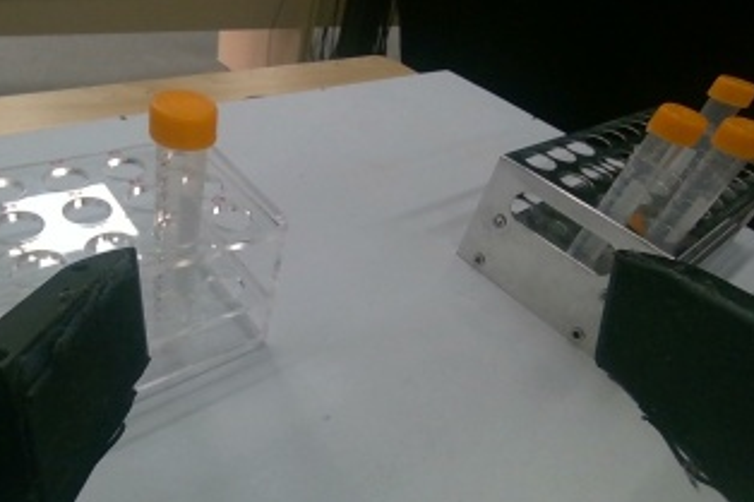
If the perforated metal rack at pixel 551,178 must end up exactly halfway across the photo, which way does it travel, left or right?
Answer: left
Suppose someone pokes the perforated metal rack at pixel 551,178 so it slides right in the picture; does it go toward the centre or away from the centre of the frame?
Answer: away from the centre
